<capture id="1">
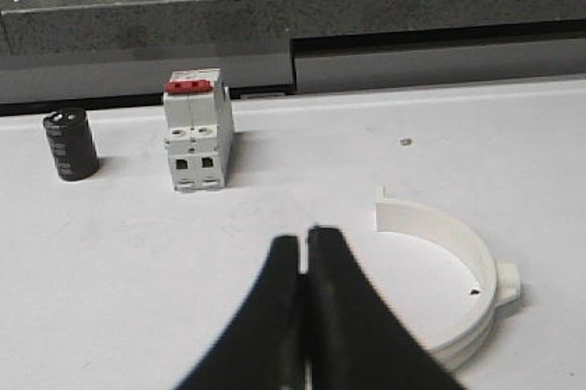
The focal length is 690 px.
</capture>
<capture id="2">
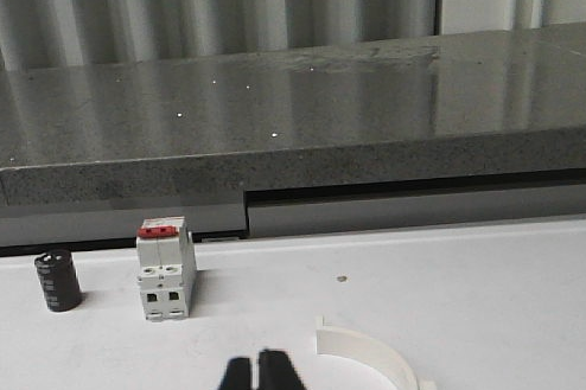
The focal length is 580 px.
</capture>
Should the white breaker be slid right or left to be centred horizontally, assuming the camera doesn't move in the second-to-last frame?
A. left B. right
B.
